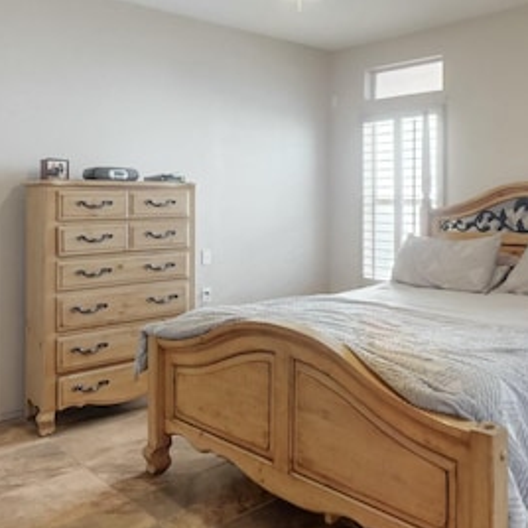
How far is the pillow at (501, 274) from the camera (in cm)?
412.3
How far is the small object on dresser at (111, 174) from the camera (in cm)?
391.6
